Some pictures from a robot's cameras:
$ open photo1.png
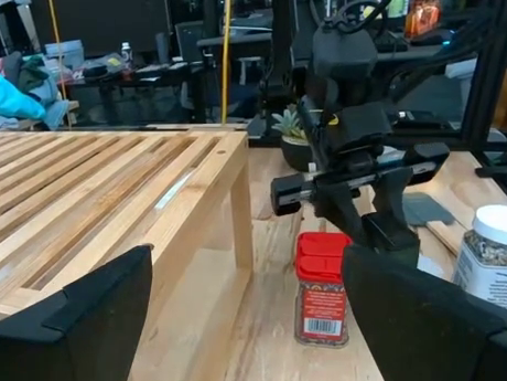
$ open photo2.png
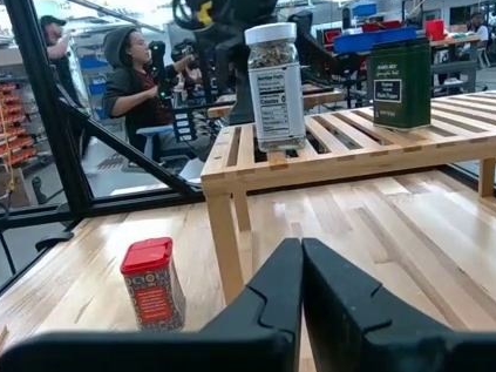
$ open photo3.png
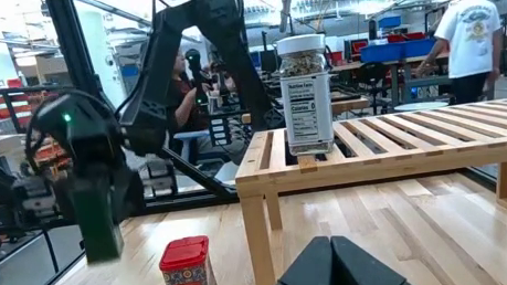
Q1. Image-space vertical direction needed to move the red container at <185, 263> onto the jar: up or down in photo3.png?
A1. Up

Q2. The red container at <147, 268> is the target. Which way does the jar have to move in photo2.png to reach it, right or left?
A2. Left

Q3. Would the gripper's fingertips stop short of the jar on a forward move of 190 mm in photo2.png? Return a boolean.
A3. True

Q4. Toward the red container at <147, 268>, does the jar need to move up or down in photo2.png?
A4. Down

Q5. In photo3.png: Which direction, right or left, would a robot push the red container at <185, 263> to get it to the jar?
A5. Right

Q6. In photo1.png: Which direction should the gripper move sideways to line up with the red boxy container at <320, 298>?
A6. Right

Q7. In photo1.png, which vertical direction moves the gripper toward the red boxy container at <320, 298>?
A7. Down

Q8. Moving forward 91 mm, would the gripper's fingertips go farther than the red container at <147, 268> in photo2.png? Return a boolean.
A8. False

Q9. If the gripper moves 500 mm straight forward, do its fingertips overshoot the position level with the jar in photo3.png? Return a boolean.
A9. True

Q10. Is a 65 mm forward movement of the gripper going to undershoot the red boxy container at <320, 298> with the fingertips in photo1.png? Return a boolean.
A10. True

